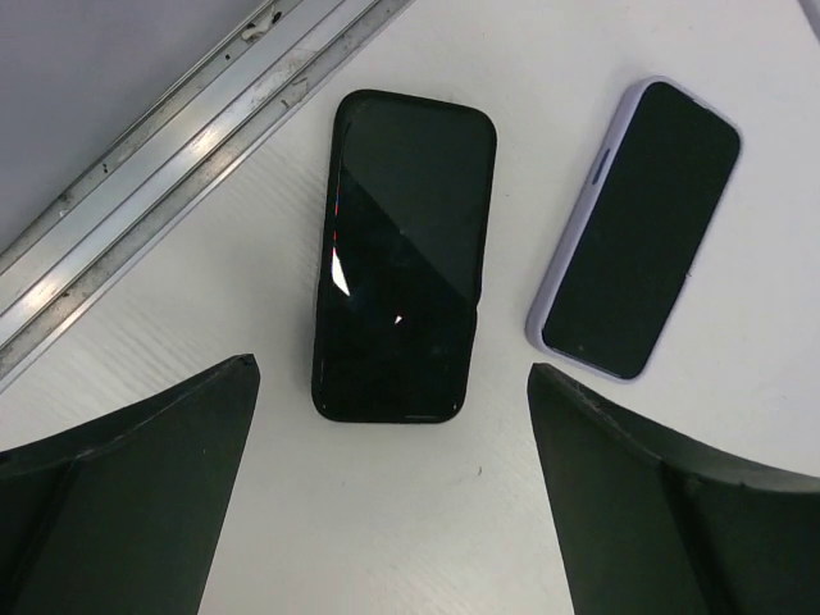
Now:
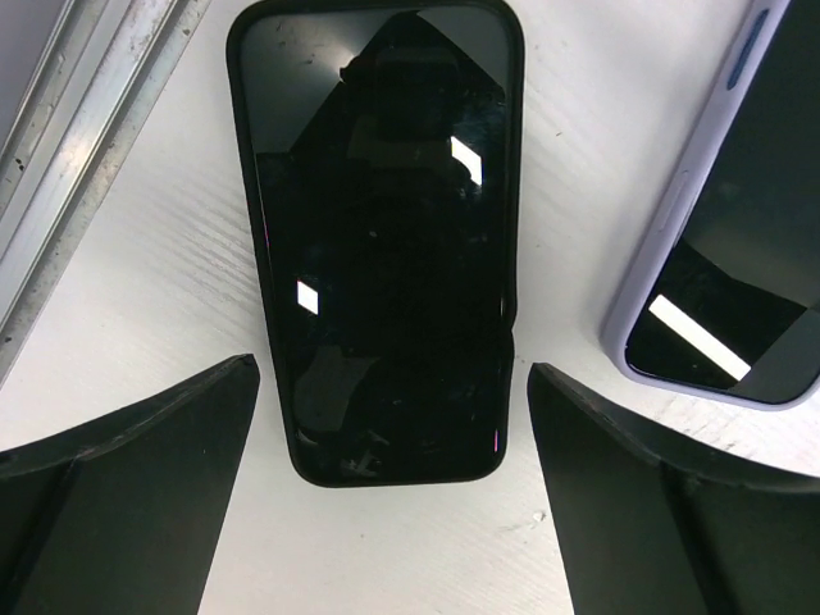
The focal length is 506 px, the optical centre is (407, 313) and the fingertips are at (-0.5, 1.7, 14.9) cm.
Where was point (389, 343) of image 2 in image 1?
[397, 311]
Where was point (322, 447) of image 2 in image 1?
[337, 387]
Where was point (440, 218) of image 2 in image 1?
[442, 231]
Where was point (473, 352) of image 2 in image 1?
[451, 320]
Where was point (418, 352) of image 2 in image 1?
[415, 319]
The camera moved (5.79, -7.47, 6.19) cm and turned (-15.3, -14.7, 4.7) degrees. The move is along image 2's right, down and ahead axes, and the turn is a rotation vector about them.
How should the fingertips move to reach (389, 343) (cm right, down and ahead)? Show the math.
Match in image 1: (397, 311)
Lens distortion: small
With the camera's turn undone = (397, 311) rotated by (15.3, 14.7, -4.7) degrees = (526, 165)
Disparity in y = 165 − 343 = -178 px
Pixels from centre = 165 − 313 = -148 px
Depth = (focal length × move down − pixels from centre × move ahead) ÷ disparity = (506 × (-7.47) − (-148) × 6.19) ÷ (-178) = (-3779.82 − (-916.12)) ÷ (-178) = -2863.7 ÷ (-178) = 16.1 cm
Right of the camera = (x − centre x) × depth ÷ focal length = (389 − 407) × 16.1 ÷ 506 = -0.6 cm
Down from the camera = (y − centre y) × depth ÷ focal length = (343 − 313) × 16.1 ÷ 506 = 1.0 cm
Offset = (right, down, depth) − fingertips = (-0.6, 1.0, 16.1) − (-0.5, 1.7, 14.9) = (-0.1, -0.7, 1.2) cm
Between the fingers? maybe
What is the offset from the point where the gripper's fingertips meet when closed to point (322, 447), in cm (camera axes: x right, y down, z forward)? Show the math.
Match in image 1: (337, 387)
Lens distortion: small
With the camera's turn undone = (337, 387) rotated by (15.3, 14.7, -4.7) degrees = (469, 251)
Disparity in y = 251 − 447 = -196 px
Pixels from centre = 251 − 313 = -62 px
Depth = (focal length × move down − pixels from centre × move ahead) ÷ disparity = (506 × (-7.47) − (-62) × 6.19) ÷ (-196) = (-3779.82 − (-383.78)) ÷ (-196) = -3396.04 ÷ (-196) = 17.3 cm
Right of the camera = (x − centre x) × depth ÷ focal length = (322 − 407) × 17.3 ÷ 506 = -2.9 cm
Down from the camera = (y − centre y) × depth ÷ focal length = (447 − 313) × 17.3 ÷ 506 = 4.6 cm
Offset = (right, down, depth) − fingertips = (-2.9, 4.6, 17.3) − (-0.5, 1.7, 14.9) = (-2.4, 2.9, 2.4) cm
Between the fingers? no
